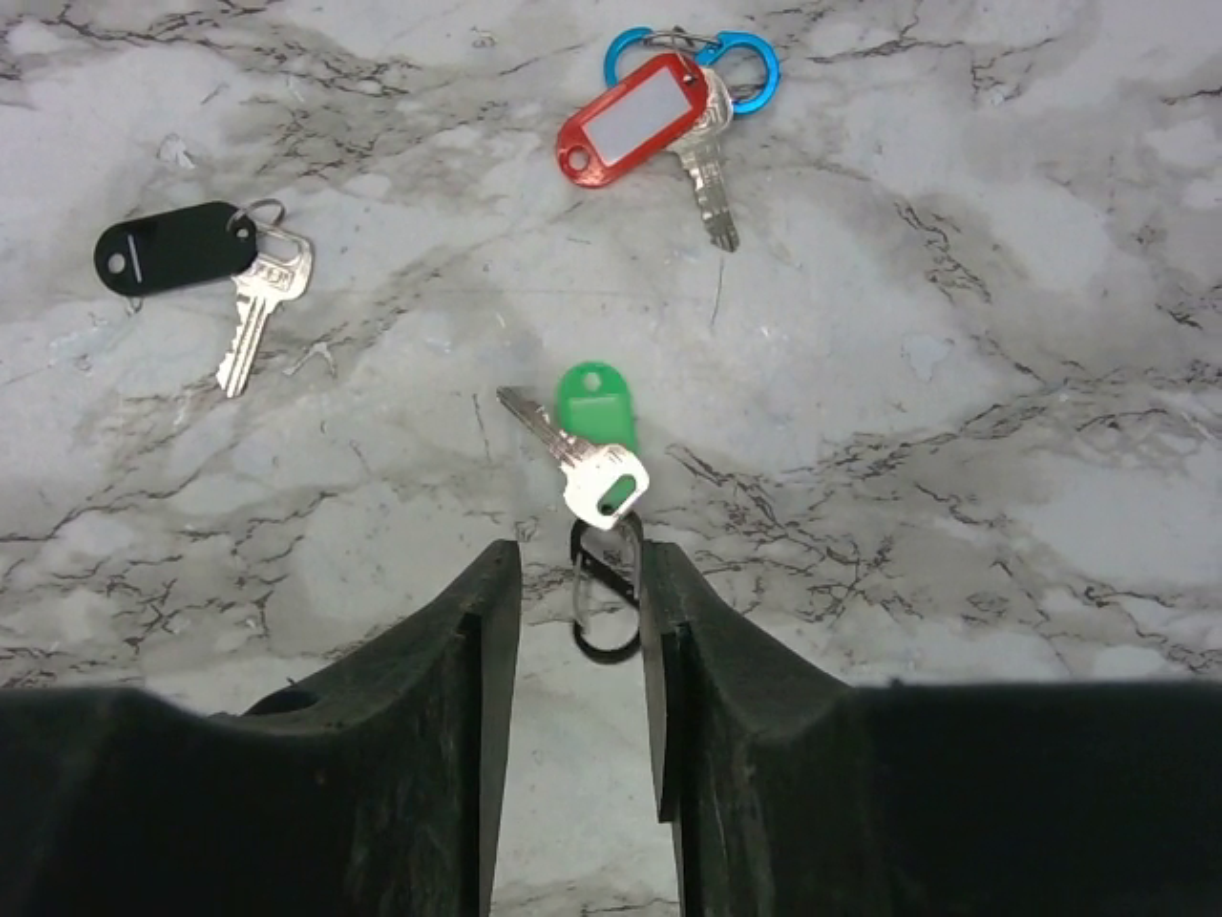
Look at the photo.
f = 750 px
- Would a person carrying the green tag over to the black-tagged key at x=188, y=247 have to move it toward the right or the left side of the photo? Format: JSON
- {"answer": "left"}
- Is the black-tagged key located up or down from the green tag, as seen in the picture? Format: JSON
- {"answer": "up"}
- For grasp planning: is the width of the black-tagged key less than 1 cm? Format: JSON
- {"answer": false}
